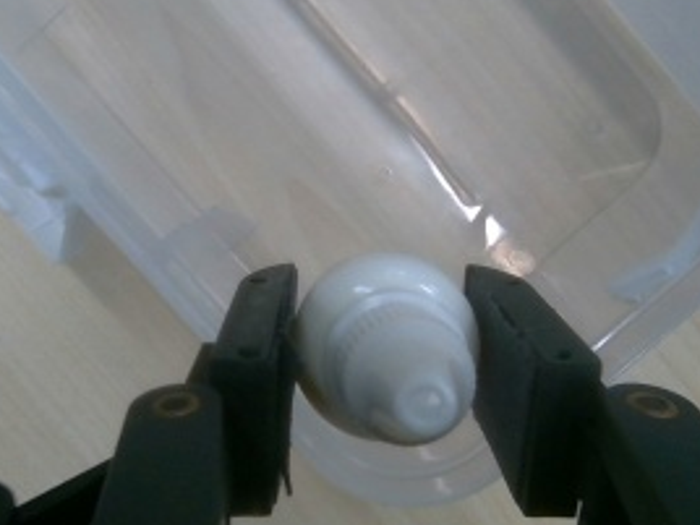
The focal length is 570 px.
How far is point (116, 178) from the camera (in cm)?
24.0
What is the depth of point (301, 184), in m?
0.241
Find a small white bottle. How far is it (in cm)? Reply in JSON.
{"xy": [385, 327], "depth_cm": 8.1}
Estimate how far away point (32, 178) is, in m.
0.142
